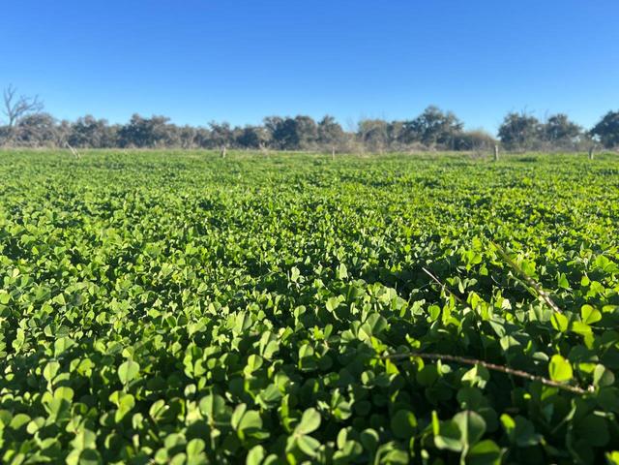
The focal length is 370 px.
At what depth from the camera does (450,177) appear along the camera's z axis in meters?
12.1

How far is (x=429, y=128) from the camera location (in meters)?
60.8

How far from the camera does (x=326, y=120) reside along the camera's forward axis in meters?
67.9

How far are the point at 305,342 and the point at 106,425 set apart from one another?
2.60 feet

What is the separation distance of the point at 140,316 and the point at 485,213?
18.4 feet

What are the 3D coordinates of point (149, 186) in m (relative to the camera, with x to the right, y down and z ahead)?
(-4.99, -1.43, 11.58)

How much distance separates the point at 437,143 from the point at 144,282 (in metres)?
61.7

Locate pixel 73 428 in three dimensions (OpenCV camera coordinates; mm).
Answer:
(-822, 681, 1292)

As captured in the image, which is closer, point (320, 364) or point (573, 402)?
point (573, 402)

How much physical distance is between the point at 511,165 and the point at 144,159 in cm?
2207

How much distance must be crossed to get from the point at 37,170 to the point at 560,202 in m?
20.4

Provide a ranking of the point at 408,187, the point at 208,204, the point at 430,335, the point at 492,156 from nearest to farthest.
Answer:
1. the point at 430,335
2. the point at 208,204
3. the point at 408,187
4. the point at 492,156

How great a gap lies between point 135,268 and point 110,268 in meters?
0.33

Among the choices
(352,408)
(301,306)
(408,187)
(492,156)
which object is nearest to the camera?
(352,408)

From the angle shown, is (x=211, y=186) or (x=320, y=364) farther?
(x=211, y=186)

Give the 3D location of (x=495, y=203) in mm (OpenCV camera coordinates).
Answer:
(3582, -549, 7148)

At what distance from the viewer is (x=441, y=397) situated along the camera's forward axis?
1265mm

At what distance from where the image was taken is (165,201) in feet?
27.4

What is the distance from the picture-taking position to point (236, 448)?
1.16 metres

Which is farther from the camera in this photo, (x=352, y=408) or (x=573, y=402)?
(x=352, y=408)

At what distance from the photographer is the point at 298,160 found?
997 inches

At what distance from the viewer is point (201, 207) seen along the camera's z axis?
25.4 ft

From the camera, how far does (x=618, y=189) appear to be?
347 inches
